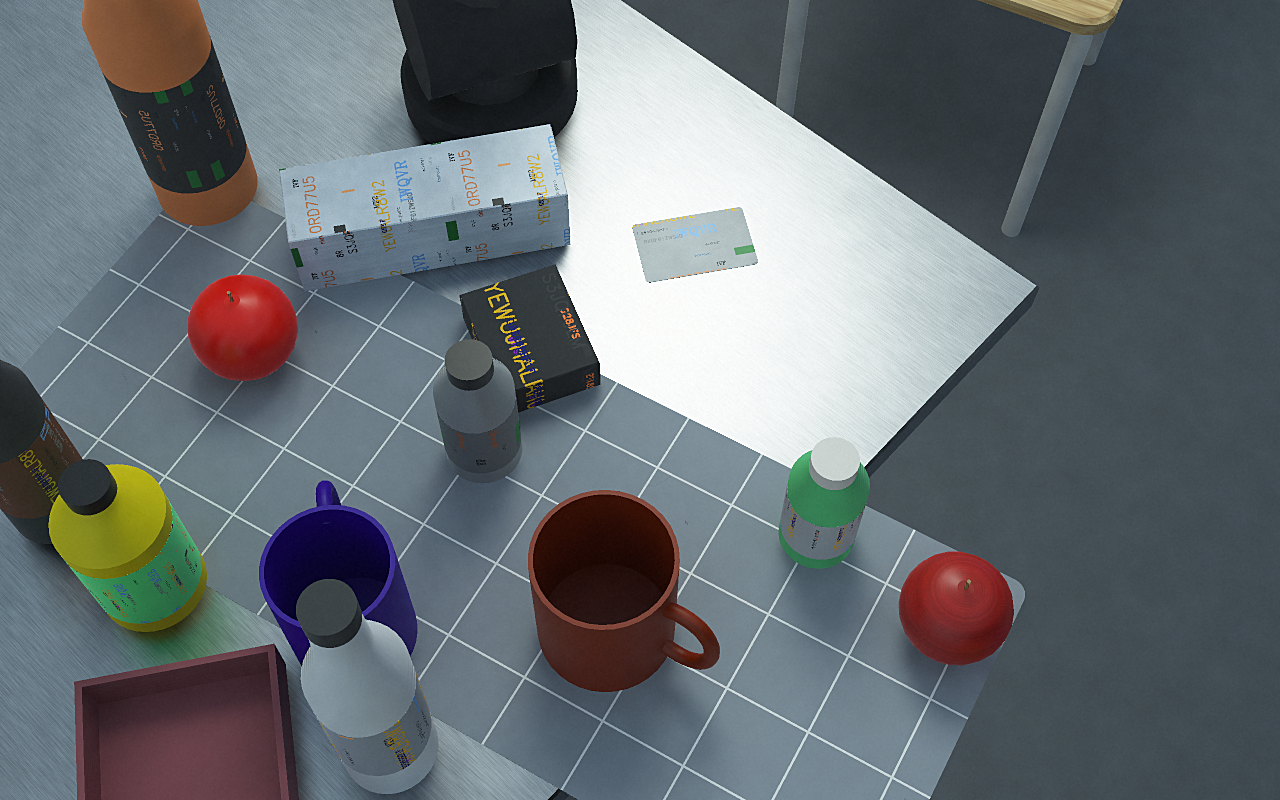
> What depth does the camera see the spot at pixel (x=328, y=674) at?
79.0 cm
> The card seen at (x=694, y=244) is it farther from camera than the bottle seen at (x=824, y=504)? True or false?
true
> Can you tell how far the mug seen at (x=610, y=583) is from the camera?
100.1 cm
